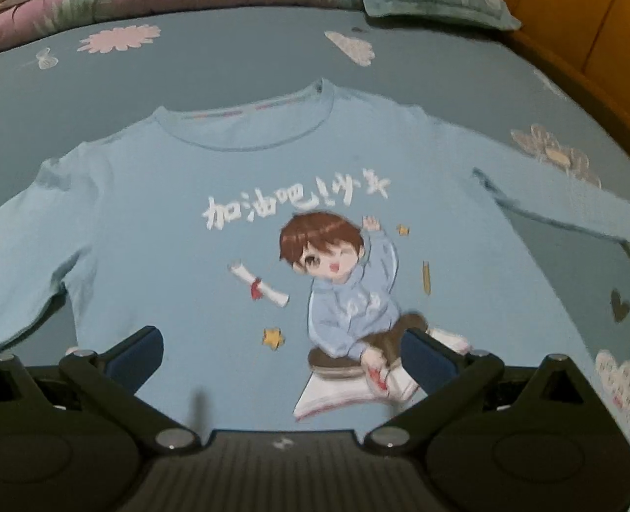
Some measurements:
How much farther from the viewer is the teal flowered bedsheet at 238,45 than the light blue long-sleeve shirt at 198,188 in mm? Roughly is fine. 188 millimeters farther.
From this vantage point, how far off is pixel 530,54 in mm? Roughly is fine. Pixel 530,54 sits about 682 millimeters away.
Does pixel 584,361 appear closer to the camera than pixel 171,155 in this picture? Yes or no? yes
